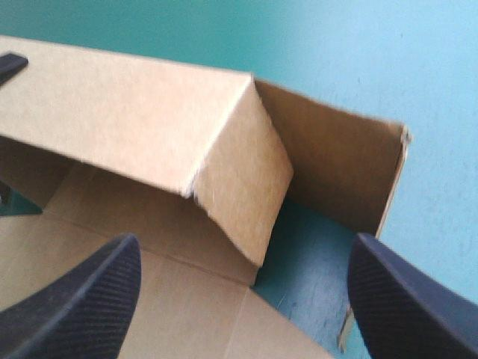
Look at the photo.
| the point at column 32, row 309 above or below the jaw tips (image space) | below |
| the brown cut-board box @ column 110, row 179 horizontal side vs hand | left |
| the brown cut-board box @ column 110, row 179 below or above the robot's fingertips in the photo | above |
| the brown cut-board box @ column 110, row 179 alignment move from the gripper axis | left 16.0 cm, down 10.9 cm |
